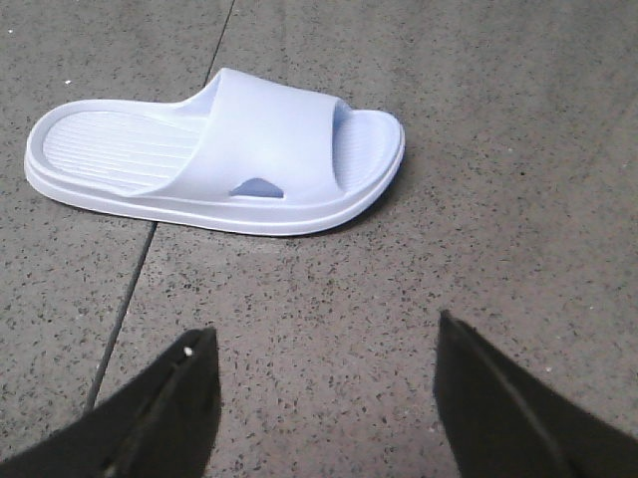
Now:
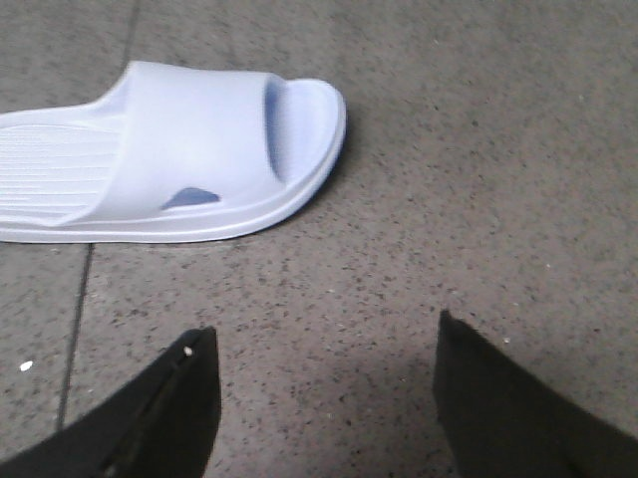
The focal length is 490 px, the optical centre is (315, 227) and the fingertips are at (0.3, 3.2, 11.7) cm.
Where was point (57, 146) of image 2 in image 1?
[140, 134]
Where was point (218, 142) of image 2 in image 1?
[289, 143]
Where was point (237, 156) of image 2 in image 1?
[305, 158]
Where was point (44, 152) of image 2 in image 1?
[127, 137]
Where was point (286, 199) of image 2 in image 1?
[342, 207]
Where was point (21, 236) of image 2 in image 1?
[93, 204]
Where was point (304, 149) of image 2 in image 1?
[363, 168]
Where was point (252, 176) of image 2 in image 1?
[315, 178]
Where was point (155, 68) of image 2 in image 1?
[240, 75]
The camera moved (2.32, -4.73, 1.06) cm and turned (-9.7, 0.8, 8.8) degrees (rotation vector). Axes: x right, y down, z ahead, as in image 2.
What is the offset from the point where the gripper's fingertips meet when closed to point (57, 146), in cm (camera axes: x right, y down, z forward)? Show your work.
Same point in image 1: (140, 134)
Lens distortion: small
Without the rotation = (140, 134) rotated by (9.7, -0.8, -8.8) degrees = (105, 74)
Shift in y = 74 - 146 = -72 px
Pixels from centre = 74 - 227 = -153 px
Depth = (focal length × move down - pixels from centre × move ahead) / shift = (490 × (-4.73) - (-153) × 1.06) / (-72) = (-2317.7 - (-162.18)) / (-72) = -2155.52 / (-72) = 29.9 cm
Right of the camera = (x - centre x) × depth / focal length = (57 - 315) × 29.9 / 490 = -15.7 cm
Down from the camera = (y - centre y) × depth / focal length = (146 - 227) × 29.9 / 490 = -4.9 cm
Offset = (right, down, depth) - fingertips = (-15.7, -4.9, 29.9) - (0.3, 3.2, 11.7) = (-16.0, -8.1, 18.2) cm
If I closed now, would that point be between the fingertips? no
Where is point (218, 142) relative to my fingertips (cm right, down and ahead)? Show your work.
Same point in image 1: (289, 143)
Lens distortion: small
Without the rotation = (289, 143) rotated by (9.7, -0.8, -8.8) degrees = (261, 60)
Shift in y = 60 - 142 = -82 px
Pixels from centre = 60 - 227 = -167 px
Depth = (focal length × move down - pixels from centre × move ahead) / shift = (490 × (-4.73) - (-167) × 1.06) / (-82) = (-2317.7 - (-177.02)) / (-82) = -2140.68 / (-82) = 26.1 cm
Right of the camera = (x - centre x) × depth / focal length = (218 - 315) × 26.1 / 490 = -5.2 cm
Down from the camera = (y - centre y) × depth / focal length = (142 - 227) × 26.1 / 490 = -4.5 cm
Offset = (right, down, depth) - fingertips = (-5.2, -4.5, 26.1) - (0.3, 3.2, 11.7) = (-5.5, -7.7, 14.4) cm
If I closed now, would that point be between the fingertips? no
